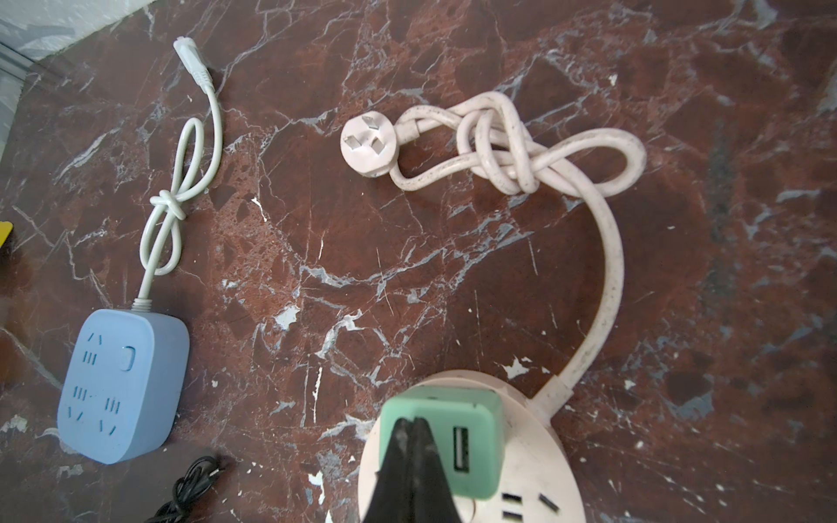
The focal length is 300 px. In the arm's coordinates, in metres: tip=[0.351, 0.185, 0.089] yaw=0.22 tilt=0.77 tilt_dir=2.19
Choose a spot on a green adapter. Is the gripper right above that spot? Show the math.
Green adapter: at (463, 415)
Where the gripper would land: (454, 390)
Gap right in the picture ~ 0.017 m
Gap up in the picture ~ 0.003 m
Picture right, in the arm's axes = (cos(yaw), sin(yaw)) = (cos(0.22), sin(0.22)) = (0.976, 0.218)
Picture up, in the arm's axes = (-sin(yaw), cos(yaw)) = (-0.218, 0.976)
Move = gap right * picture right + gap up * picture up = 0.017 * (0.976, 0.218) + 0.003 * (-0.218, 0.976) = (0.016, 0.007) m
Target = tip + move = (0.351, 0.185) + (0.016, 0.007) = (0.367, 0.192) m
Length of the move = sqrt(0.016**2 + 0.007**2) = 0.017 m
Lined up (within 0.02 m)? 0.017 < 0.02, so yes
